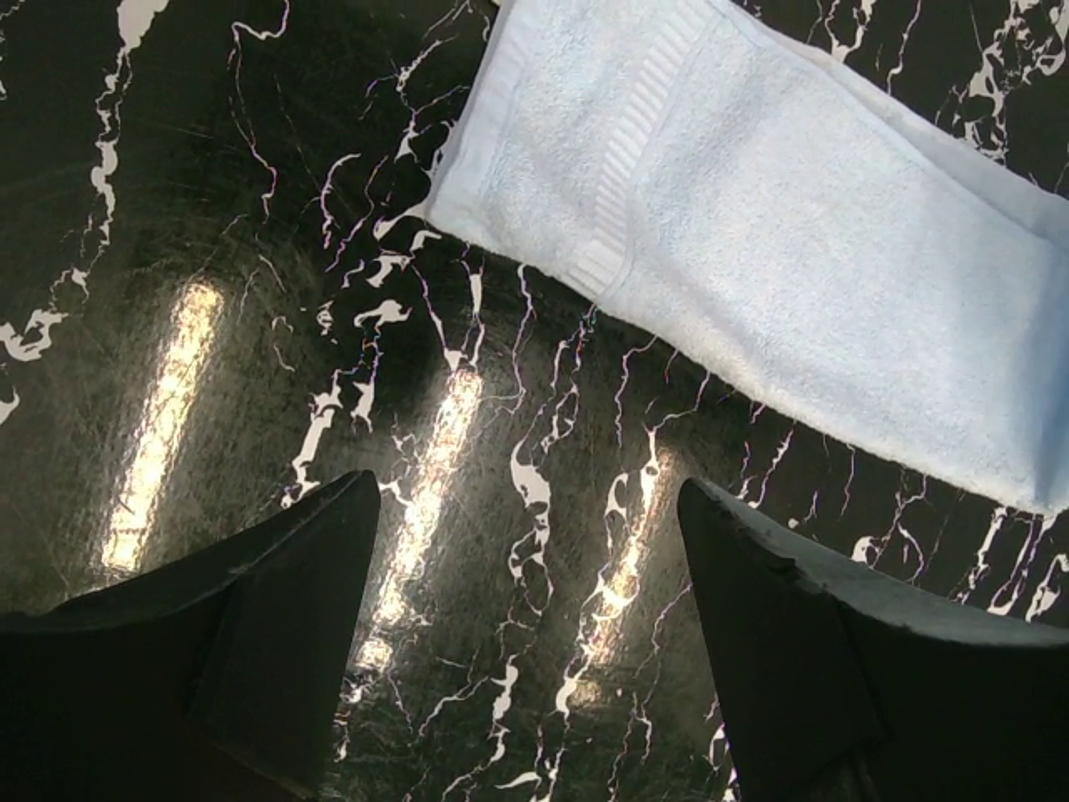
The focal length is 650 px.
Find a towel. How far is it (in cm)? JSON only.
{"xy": [665, 154], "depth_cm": 29.7}
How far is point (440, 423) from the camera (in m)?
0.292
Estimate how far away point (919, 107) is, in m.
0.345
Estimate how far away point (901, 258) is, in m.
0.348
